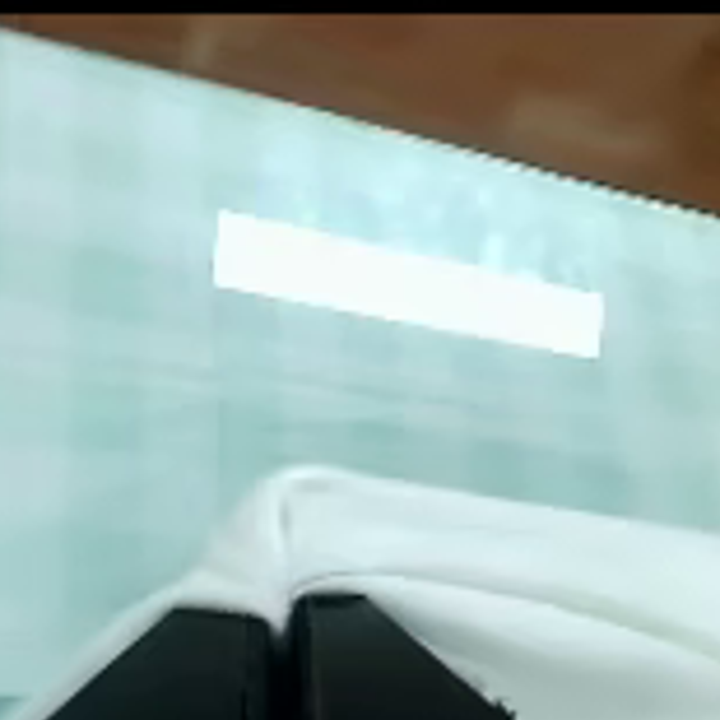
How far is pixel 229,211 from where the picture was taken? Answer: 25.1 in
Under 60 in from the camera, pixel 648,253? Answer: yes
What is the true 3D distance from pixel 318,113 to pixel 99,62? Answer: 5.5 in
what's the real distance pixel 225,146 to pixel 327,290 Answer: 4.2 in
How much extra depth does pixel 638,225 have over pixel 327,290? Answer: 6.6 in
Quick one: depth of pixel 99,62? Answer: 25.6 in
Distance from pixel 638,225 to pixel 229,211? Answer: 12.7 in
How far into the scene is pixel 318,113, counting from the camera? Answer: 28.1 in
